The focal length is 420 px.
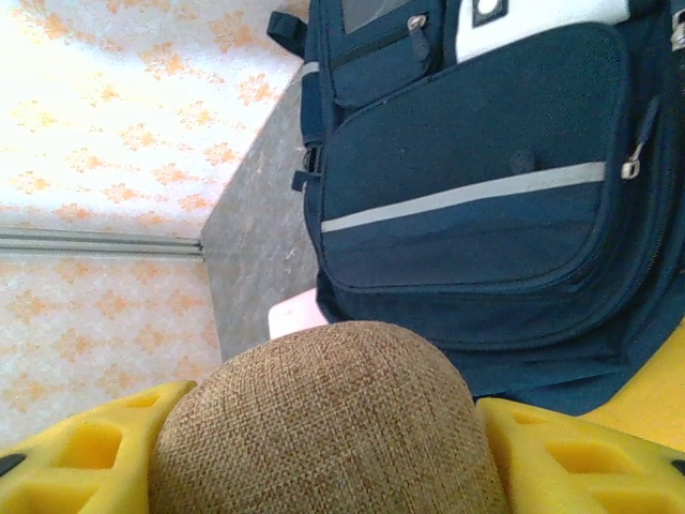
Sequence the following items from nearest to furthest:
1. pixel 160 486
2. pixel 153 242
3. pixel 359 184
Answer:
1. pixel 160 486
2. pixel 359 184
3. pixel 153 242

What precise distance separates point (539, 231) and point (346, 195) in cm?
16.7

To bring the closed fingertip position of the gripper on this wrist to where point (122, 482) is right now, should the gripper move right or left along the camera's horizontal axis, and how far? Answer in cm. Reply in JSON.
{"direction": "left", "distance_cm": 3.1}

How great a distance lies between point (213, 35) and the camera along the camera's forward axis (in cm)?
50.2

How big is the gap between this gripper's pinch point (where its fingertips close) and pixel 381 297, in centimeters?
22.0

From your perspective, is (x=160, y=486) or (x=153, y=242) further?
(x=153, y=242)

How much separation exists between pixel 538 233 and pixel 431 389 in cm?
17.3

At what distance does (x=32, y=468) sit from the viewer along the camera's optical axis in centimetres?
6.1

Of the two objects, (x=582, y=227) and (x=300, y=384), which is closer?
(x=300, y=384)

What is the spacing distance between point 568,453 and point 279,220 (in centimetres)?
54.3

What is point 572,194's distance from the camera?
8.02 inches

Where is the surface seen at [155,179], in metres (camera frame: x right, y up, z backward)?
(-0.322, 0.125, -0.701)

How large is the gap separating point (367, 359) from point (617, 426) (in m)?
0.227

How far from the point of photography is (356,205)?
0.329 m

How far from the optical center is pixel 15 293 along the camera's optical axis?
69.1cm

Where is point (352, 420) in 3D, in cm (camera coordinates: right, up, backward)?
(0.1, -2.6, -6.4)

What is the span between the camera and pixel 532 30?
0.255 meters

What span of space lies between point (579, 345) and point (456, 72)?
0.192 metres

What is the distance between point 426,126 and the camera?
0.974 feet

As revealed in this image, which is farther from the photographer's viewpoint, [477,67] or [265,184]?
[265,184]

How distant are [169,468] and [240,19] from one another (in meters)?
0.539

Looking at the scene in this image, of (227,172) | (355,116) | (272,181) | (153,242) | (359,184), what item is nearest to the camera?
(359,184)

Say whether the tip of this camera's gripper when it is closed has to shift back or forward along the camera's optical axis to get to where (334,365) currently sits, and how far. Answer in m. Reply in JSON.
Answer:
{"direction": "back", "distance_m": 0.024}

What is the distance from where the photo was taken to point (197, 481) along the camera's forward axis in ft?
0.204

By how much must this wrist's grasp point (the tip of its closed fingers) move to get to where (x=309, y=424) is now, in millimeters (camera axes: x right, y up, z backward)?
(-6, 9, 29)

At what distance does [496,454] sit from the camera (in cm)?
7.7

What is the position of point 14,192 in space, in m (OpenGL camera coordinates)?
(-0.515, 0.095, -0.642)
